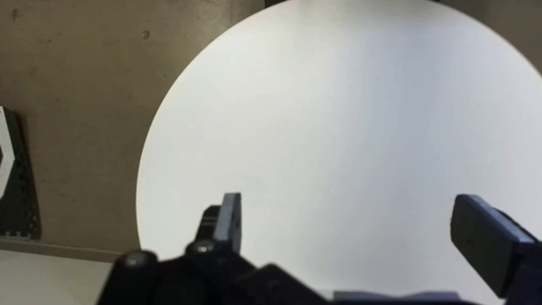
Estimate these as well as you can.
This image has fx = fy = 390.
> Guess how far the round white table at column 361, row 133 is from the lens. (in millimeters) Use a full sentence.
The round white table at column 361, row 133 sits 792 millimetres from the camera.
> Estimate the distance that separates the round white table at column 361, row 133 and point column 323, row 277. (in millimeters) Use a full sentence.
The direct distance between the round white table at column 361, row 133 and point column 323, row 277 works out to 332 millimetres.
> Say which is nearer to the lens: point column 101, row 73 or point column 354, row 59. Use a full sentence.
Checking point column 101, row 73 against point column 354, row 59, the one with less depth is point column 354, row 59.
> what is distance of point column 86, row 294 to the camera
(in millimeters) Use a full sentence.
The z-distance from the camera to point column 86, row 294 is 1473 millimetres.
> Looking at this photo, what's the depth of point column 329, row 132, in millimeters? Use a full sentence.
From where the picture was taken, point column 329, row 132 is about 805 millimetres away.
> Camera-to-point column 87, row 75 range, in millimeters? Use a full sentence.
The camera is separated from point column 87, row 75 by 1704 millimetres.
